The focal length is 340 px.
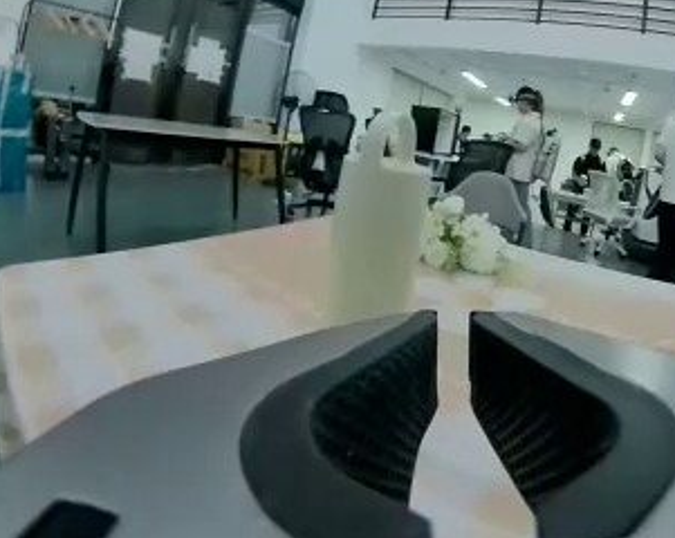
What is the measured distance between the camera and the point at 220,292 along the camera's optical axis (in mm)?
398

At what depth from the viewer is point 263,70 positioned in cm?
444.8

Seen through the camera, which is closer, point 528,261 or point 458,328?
point 458,328

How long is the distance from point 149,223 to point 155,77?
2.233m

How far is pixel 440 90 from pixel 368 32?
65.22 inches

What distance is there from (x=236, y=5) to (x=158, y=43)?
1.187 meters

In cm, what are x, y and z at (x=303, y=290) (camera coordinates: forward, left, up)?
(42.5, 3.9, -2.5)

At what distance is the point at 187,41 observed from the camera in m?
3.580

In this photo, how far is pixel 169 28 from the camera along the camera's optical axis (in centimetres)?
335.5

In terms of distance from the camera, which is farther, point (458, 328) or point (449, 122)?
point (449, 122)

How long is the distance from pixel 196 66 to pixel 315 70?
5.439 ft

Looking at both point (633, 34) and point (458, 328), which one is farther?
point (633, 34)

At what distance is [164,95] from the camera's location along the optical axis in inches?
147.23

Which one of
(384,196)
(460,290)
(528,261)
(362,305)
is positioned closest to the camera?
(384,196)

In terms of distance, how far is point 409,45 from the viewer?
4.379 meters

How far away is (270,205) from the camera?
3.412 metres

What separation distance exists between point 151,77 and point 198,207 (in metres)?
1.951

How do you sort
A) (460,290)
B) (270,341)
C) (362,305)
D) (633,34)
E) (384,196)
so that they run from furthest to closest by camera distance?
(633,34), (460,290), (270,341), (362,305), (384,196)

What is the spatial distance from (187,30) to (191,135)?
2879 millimetres

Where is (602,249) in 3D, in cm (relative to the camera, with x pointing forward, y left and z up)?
(305.6, -285.1, 1.7)

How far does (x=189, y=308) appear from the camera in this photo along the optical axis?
0.363m

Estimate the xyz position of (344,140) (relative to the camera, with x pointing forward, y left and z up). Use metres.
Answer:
(2.640, -0.017, 1.015)

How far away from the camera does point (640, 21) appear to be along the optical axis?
2251 mm
